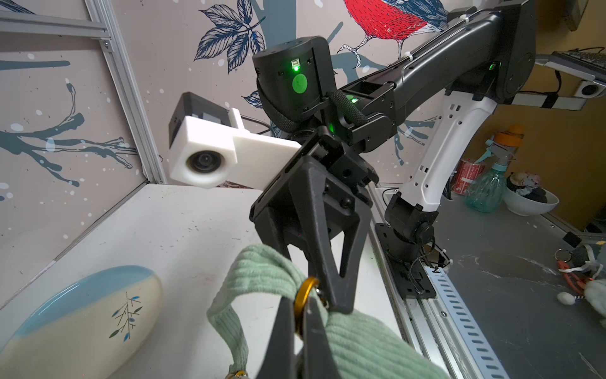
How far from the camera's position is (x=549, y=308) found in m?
0.405

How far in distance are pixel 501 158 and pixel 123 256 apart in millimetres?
995

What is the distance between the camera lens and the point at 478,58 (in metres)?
0.280

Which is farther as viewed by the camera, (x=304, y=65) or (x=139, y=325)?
(x=139, y=325)

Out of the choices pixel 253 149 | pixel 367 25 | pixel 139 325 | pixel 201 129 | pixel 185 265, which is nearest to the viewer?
pixel 201 129

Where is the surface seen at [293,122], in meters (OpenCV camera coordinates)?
(-0.006, -0.058, 0.212)

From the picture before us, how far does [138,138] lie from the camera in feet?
2.308

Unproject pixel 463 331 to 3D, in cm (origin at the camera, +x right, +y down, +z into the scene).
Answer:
(28.4, 23.7, 36.7)

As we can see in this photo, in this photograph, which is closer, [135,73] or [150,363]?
[150,363]

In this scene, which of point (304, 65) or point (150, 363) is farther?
point (150, 363)

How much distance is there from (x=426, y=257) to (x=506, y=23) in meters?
0.421

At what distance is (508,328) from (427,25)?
647mm

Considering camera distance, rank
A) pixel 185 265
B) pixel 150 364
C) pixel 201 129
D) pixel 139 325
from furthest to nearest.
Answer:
pixel 185 265 > pixel 139 325 > pixel 150 364 > pixel 201 129

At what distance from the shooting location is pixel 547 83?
562mm

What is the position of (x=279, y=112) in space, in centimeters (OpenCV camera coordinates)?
(-2.0, -6.6, 20.9)

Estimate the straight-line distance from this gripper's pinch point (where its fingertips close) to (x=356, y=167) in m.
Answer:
0.105

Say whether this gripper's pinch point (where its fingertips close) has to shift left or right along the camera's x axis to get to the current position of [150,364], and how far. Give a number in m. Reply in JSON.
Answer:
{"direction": "left", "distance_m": 0.222}

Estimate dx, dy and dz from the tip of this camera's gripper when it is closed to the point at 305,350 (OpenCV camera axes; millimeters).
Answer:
(2, -1, -27)

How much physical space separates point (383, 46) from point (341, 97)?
48.6cm

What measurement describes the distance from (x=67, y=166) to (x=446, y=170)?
85.4 cm

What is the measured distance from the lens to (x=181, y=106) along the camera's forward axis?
0.123 m

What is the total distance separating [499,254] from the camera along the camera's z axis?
0.512 meters

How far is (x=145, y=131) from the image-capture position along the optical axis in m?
0.702

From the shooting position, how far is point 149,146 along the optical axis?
2.379 feet

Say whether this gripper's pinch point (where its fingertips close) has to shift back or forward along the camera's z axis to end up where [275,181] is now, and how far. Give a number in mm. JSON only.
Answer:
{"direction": "forward", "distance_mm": 78}

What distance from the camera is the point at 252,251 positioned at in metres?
0.097

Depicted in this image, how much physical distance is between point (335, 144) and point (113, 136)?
794 millimetres
